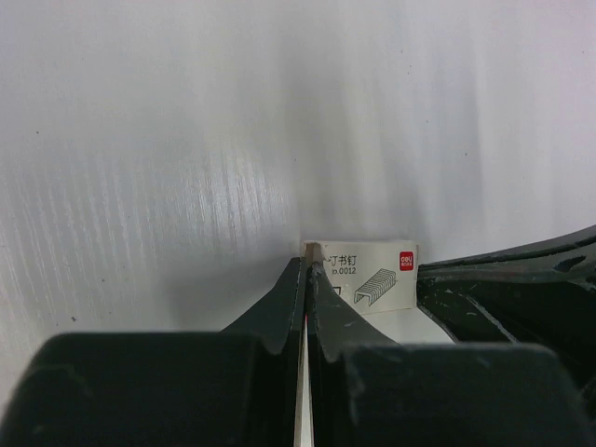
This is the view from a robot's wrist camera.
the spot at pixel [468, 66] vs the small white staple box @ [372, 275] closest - the small white staple box @ [372, 275]
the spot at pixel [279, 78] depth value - 14.4 centimeters
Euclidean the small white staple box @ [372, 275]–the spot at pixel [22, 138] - 13.0 centimeters
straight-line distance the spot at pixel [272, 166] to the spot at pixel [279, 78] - 3.5 centimeters
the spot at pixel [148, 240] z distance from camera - 12.2 centimeters
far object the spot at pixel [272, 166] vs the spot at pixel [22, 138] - the spot at pixel [272, 166]
